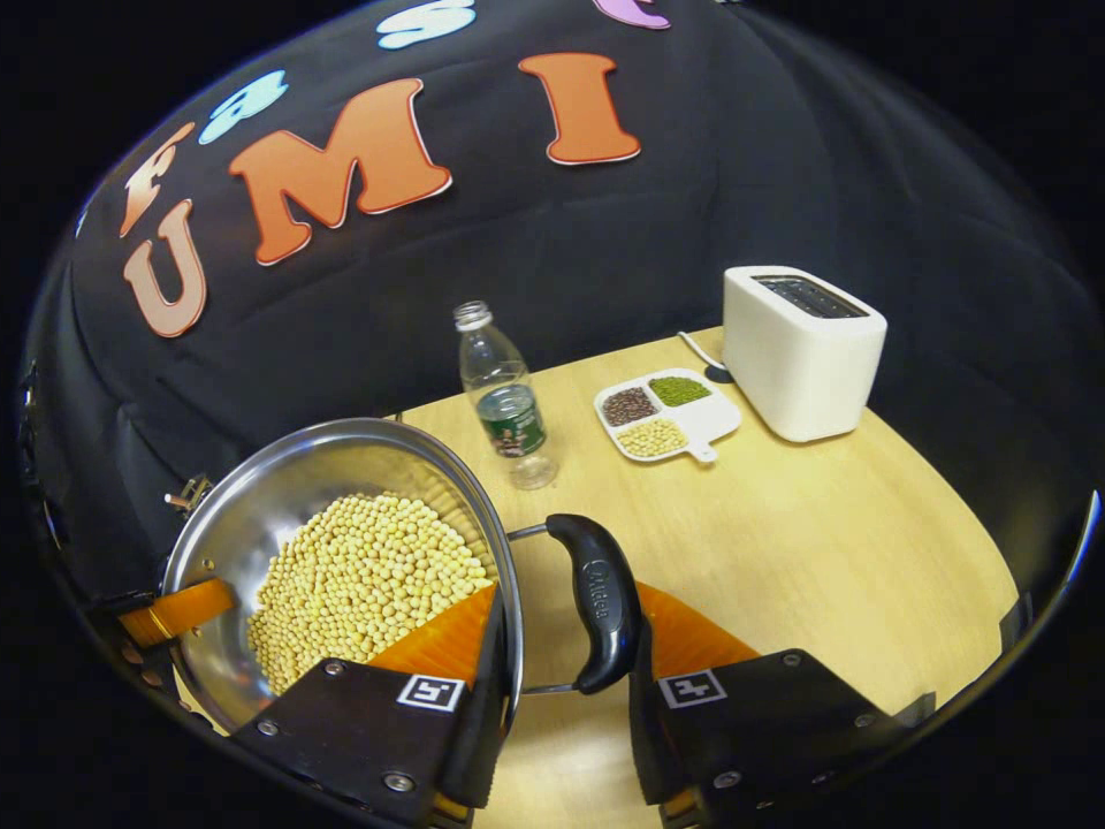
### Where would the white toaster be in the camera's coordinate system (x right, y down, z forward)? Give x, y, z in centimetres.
(22.7, -9.5, 27.8)

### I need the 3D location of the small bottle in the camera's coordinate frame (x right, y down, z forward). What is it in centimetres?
(-5.1, -5.0, 29.9)

